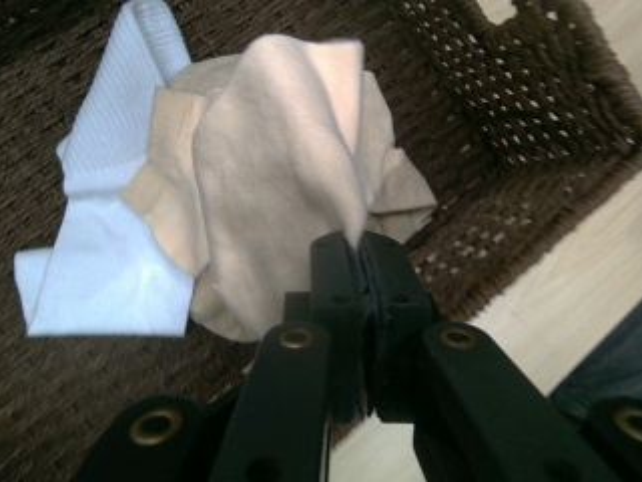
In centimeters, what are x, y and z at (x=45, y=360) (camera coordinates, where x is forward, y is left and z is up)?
(24.1, 15.7, -6.8)

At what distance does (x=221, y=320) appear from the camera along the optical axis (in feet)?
0.854

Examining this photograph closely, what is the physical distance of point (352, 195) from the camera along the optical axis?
119mm

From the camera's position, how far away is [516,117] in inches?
10.54

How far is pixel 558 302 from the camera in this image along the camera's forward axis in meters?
0.339

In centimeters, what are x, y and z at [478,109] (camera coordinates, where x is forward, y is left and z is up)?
(29.2, -10.5, 8.8)

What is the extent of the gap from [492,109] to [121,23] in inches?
8.80

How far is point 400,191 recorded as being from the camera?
0.268 metres

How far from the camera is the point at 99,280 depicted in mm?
240

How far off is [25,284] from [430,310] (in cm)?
23.6

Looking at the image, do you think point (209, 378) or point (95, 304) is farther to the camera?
point (209, 378)

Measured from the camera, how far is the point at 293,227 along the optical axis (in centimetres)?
14.1

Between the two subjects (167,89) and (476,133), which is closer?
(167,89)

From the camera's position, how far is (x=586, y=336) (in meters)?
0.346

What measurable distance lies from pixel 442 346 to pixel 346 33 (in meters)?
0.265

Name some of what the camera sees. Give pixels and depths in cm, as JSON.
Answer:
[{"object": "white cloth", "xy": [101, 272], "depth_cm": 24.1}, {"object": "beige cloth", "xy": [287, 171], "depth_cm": 12.9}]

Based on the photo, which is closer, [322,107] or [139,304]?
[322,107]

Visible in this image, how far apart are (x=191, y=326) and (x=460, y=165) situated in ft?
0.691
